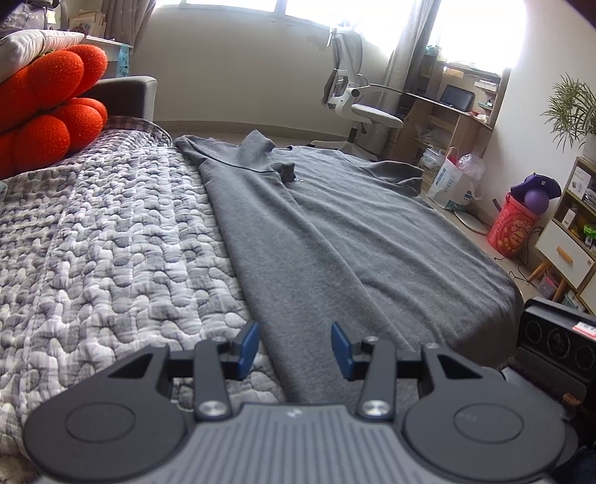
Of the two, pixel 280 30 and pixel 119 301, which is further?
pixel 280 30

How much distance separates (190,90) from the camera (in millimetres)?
1755

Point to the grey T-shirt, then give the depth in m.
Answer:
(335, 238), 0.296 m

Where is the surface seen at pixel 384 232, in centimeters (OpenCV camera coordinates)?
(11.2, -3.6, 33.1)

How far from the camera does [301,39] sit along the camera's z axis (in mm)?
1734

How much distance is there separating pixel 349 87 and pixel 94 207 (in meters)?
1.69

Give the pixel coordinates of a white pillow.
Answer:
[34,45]

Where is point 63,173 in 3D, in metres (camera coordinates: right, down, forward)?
(-0.346, -0.134, 0.296)

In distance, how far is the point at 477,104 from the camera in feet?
5.35

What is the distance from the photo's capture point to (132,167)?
0.34 m

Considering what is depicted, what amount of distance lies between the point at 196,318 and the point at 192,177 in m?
0.25

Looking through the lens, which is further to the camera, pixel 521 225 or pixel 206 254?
pixel 521 225

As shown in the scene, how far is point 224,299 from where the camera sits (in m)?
0.20

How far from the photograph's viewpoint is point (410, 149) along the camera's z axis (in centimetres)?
222.5

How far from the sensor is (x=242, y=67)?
1767 millimetres

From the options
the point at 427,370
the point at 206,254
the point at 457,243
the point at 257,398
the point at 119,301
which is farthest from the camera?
the point at 457,243

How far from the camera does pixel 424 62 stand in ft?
6.39

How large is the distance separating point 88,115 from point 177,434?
62.3 centimetres

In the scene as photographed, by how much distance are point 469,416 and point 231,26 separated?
2.40m

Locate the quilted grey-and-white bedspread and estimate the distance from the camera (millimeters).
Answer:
(112, 242), 216 millimeters
